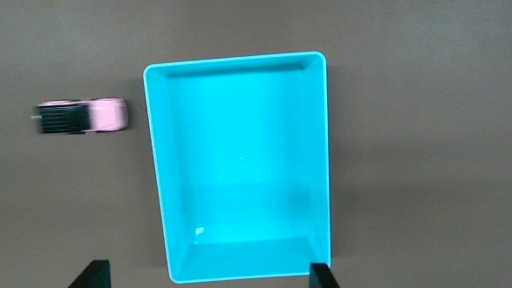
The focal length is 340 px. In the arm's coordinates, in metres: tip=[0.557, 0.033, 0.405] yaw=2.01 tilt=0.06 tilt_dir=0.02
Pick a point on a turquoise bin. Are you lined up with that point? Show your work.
Turquoise bin: pixel (238, 125)
Where the gripper would land: (232, 141)
Gap right in the image ≈ 0.009 m
Gap up in the image ≈ 0.027 m
Image right, in the arm's axes = (cos(yaw), sin(yaw)) = (cos(2.01), sin(2.01)) = (-0.425, 0.905)
Image up, in the arm's axes = (-sin(yaw), cos(yaw)) = (-0.905, -0.425)
Move = gap right * image right + gap up * image up = 0.009 * (-0.425, 0.905) + 0.027 * (-0.905, -0.425) = (-0.028, -0.003) m
Target = tip + move = (0.557, 0.033) + (-0.028, -0.003) = (0.529, 0.030) m
Distance to move = sqrt((-0.028)^2 + (-0.003)^2) = 0.028 m
Lined up (within 0.02 m)? 0.028 >= 0.02, so no
